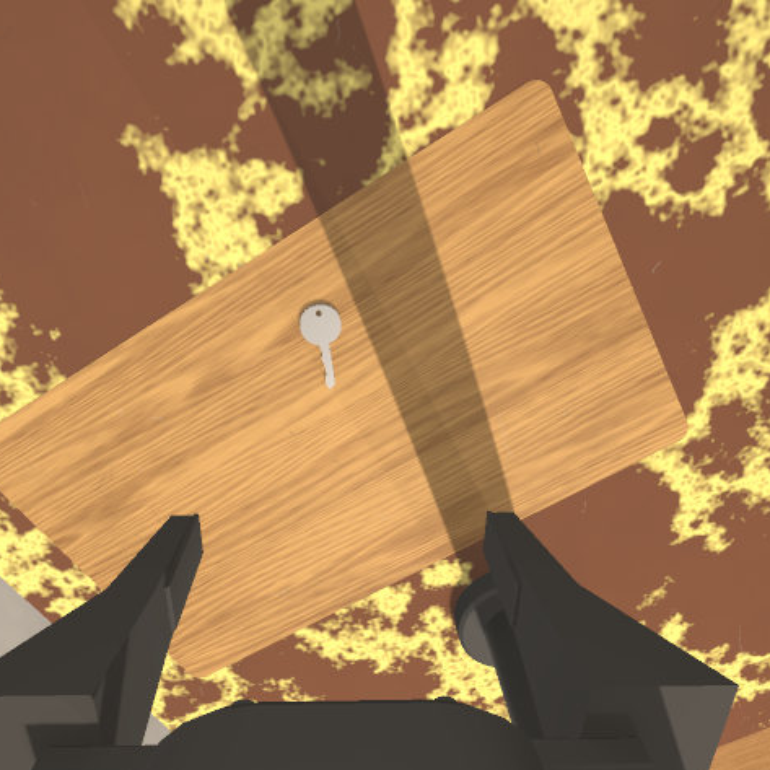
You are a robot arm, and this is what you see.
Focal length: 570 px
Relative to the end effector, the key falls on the left.
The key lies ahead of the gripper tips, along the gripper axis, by twenty centimetres.
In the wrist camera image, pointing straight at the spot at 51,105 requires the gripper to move up.
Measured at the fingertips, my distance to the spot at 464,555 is twenty-nine centimetres.
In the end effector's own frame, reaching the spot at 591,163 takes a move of fifteen centimetres to the right, ten centimetres up and twenty-one centimetres forward.
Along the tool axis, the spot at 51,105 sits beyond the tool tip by twenty centimetres.
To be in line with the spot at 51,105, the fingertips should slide sixteen centimetres to the left.
